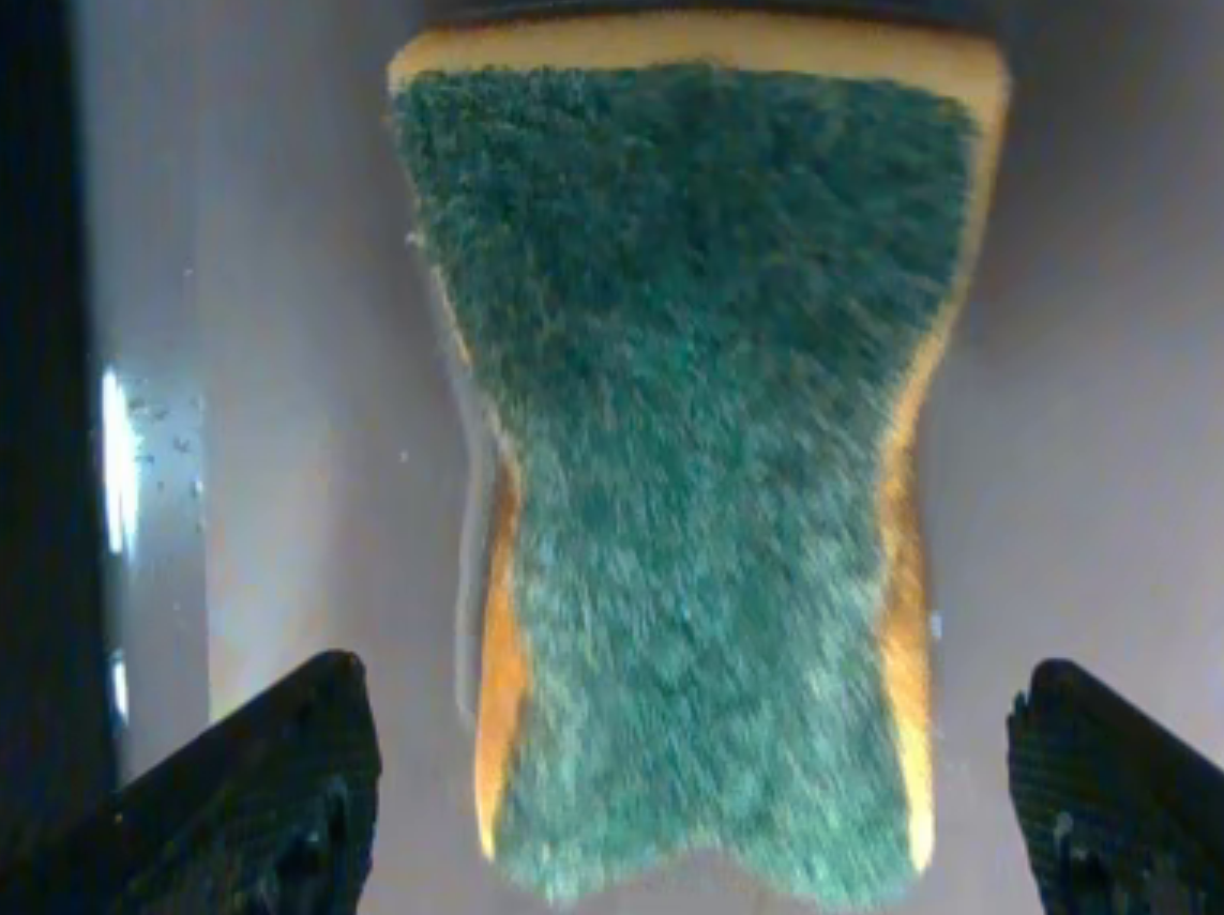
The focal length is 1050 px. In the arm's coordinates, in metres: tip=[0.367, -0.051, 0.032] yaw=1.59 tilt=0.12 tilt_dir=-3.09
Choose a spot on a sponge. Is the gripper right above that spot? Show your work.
Sponge: pixel (705, 174)
Where the gripper would land: (688, 659)
Error right in the image ≈ 0.001 m
Error up in the image ≈ 0.047 m
Image right, in the arm's axes = (cos(yaw), sin(yaw)) = (cos(1.59), sin(1.59)) = (-0.019, 1.000)
Image up, in the arm's axes = (-sin(yaw), cos(yaw)) = (-1.000, -0.019)
Move = error right × image right + error up × image up = 0.001 × (-0.019, 1.000) + 0.047 × (-1.000, -0.019) = (-0.047, 0.000) m
Target = tip + move = (0.367, -0.051) + (-0.047, 0.000) = (0.320, -0.051) m
Length of the move = √((-0.047)² + 0.000²) = 0.047 m
Lined up (within 0.02 m)? 0.047 ≥ 0.02, so no
